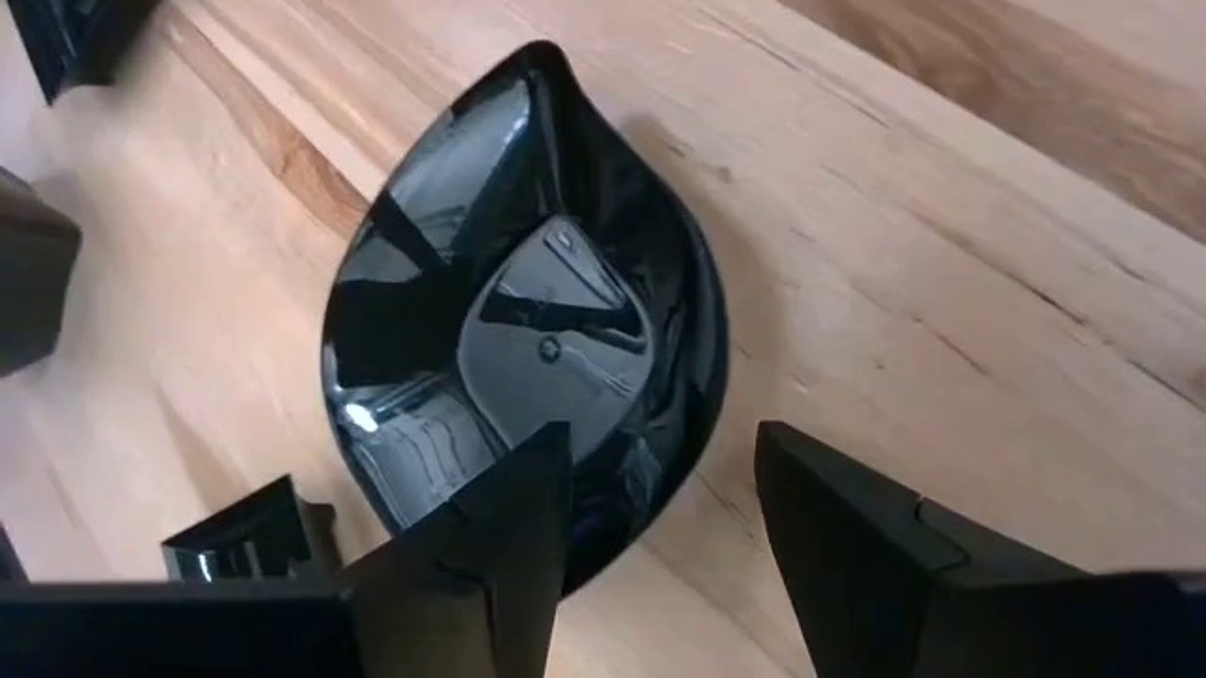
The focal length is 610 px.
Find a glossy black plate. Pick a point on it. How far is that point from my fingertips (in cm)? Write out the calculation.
Where the fingertips would meet: at (670, 443), depth ≈ 10.9 cm
Glossy black plate: at (524, 307), depth ≈ 10.6 cm
Ahead = object depth - fingertip depth = 10.6 - 10.9 = -0.3 cm
Right of the fingertips ≈ -2.5 cm
Down from the fingertips ≈ -2.4 cm
Straight-line distance = sqrt(ahead^2 + right^2 + down^2) = sqrt((-0.3)^2 + (-2.5)^2 + (-2.4)^2) = 3.5 cm
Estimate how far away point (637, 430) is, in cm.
10.0
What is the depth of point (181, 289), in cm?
20.1
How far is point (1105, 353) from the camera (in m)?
0.091
